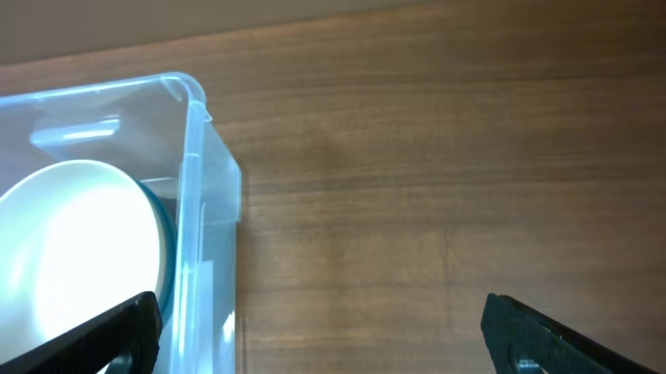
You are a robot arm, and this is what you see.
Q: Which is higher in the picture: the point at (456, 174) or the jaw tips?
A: the point at (456, 174)
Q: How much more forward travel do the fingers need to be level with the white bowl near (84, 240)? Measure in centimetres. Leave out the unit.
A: 20.3
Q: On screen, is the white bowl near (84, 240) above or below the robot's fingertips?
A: above
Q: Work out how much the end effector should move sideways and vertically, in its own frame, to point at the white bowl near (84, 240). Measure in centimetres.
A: 24.2 left, then 11.4 down
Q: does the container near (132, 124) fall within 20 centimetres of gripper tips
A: no
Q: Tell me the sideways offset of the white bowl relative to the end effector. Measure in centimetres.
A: 24.2 left
